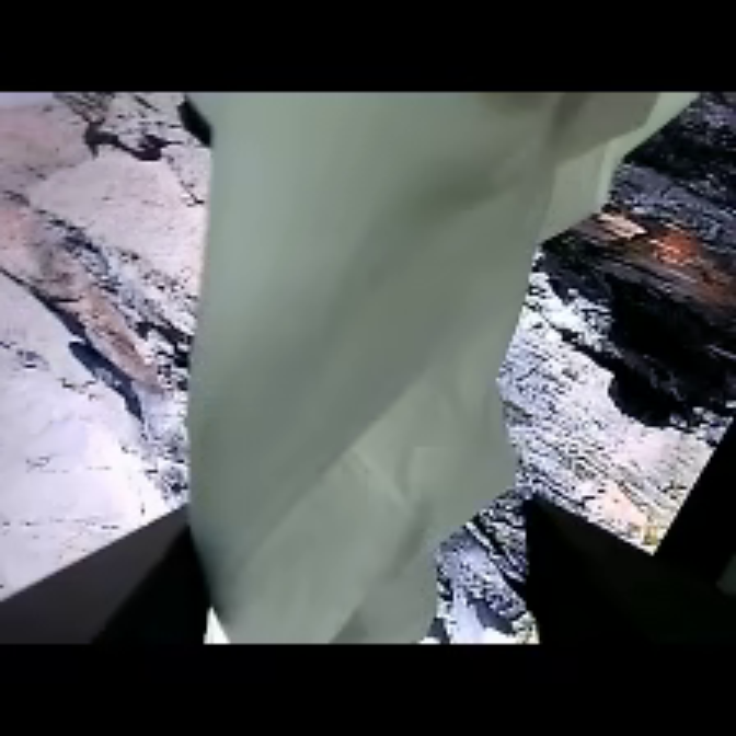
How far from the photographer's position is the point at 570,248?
1.688ft

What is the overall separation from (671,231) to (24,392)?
18.44 inches

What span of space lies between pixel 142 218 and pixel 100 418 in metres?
0.151

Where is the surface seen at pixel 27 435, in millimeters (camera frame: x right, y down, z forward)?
(-239, 38, 589)

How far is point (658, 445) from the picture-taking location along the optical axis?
494 mm

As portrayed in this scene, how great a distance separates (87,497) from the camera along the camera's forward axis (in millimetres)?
575

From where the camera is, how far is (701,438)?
0.488 m

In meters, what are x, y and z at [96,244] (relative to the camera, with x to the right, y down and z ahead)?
(-0.188, -0.104, 0.589)

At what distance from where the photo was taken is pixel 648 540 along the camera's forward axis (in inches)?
19.31

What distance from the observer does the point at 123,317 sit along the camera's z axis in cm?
57.9

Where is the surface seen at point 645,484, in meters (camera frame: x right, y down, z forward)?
(0.185, 0.063, 0.493)

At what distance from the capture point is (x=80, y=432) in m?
0.580

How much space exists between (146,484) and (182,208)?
0.662 feet

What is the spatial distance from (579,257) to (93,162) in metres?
0.361

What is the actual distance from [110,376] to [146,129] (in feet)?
0.608

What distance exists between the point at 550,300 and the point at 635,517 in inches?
5.81

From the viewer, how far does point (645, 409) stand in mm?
497

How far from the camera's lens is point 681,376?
494mm
